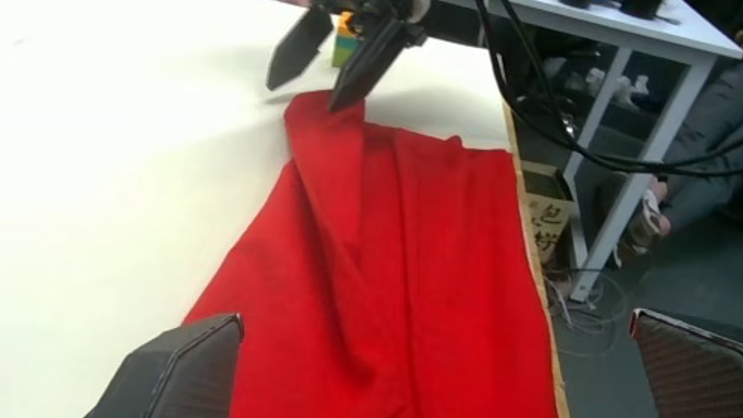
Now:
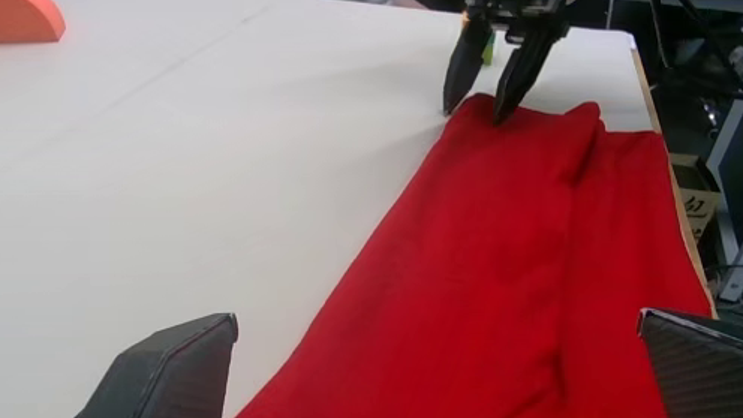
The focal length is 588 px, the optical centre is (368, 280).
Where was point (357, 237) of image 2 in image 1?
[213, 246]
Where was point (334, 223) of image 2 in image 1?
[190, 230]
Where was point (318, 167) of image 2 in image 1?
[177, 167]
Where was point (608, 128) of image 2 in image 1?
[466, 143]
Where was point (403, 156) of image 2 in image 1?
[268, 161]
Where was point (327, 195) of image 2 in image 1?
[184, 199]
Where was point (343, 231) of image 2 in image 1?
[199, 239]
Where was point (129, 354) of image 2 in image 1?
on the gripper
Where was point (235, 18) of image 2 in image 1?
out of view
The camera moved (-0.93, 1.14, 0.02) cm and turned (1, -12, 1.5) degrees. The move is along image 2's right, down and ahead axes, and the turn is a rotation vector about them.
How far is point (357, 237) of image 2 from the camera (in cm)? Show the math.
Same point in image 1: (213, 246)
Lens distortion: small
Corrected for the turn = (213, 246) rotated by (-1, 12, -1.5) degrees = (339, 260)
Disparity in y = 260 - 237 = 23 px
Pixels from centre = 260 - 280 = -20 px
Depth = (focal length · move down - pixels from centre · move ahead) / disparity = (588 · 1.14 - (-20) · 0.02) / 23 = (670.32 - (-0.4)) / 23 = 670.72 / 23 = 29.2 cm
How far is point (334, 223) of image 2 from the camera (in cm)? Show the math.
Same point in image 1: (190, 230)
Lens distortion: small
Corrected for the turn = (190, 230) rotated by (-1, 12, -1.5) degrees = (317, 245)
Disparity in y = 245 - 223 = 22 px
Pixels from centre = 245 - 280 = -35 px
Depth = (focal length · move down - pixels from centre · move ahead) / disparity = (588 · 1.14 - (-35) · 0.02) / 22 = (670.32 - (-0.7)) / 22 = 671.02 / 22 = 30.5 cm
